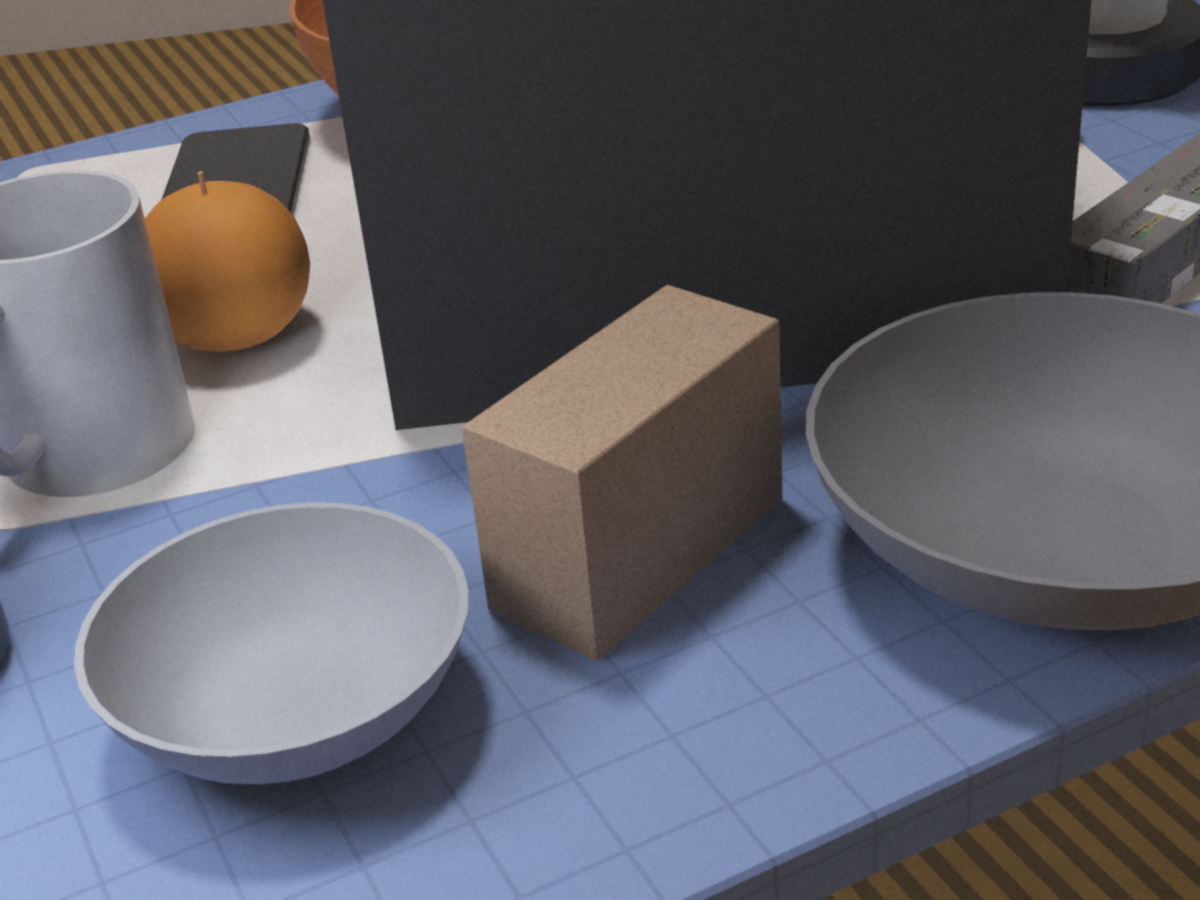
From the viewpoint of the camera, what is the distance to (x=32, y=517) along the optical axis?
2.418ft

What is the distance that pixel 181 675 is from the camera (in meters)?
0.631

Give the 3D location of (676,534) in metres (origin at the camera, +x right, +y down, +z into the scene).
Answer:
(0.029, 0.032, 0.650)

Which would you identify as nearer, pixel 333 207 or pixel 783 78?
pixel 783 78

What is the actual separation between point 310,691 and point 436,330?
186mm

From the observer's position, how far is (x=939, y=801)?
57.4 centimetres

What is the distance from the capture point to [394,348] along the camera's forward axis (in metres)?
0.749

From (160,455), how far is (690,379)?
259 millimetres

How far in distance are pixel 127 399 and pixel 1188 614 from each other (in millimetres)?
431

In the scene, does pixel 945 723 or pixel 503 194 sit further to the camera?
pixel 503 194

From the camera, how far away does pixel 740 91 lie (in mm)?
697

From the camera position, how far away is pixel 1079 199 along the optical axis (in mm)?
906

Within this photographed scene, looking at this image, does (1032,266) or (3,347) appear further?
(1032,266)

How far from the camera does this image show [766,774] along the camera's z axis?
1.904ft

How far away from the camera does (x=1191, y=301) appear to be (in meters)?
0.813

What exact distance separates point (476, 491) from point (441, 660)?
7.7 cm

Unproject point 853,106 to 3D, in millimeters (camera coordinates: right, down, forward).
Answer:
(103, -139, 705)

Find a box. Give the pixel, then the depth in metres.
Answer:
(626, 467), 0.609 metres
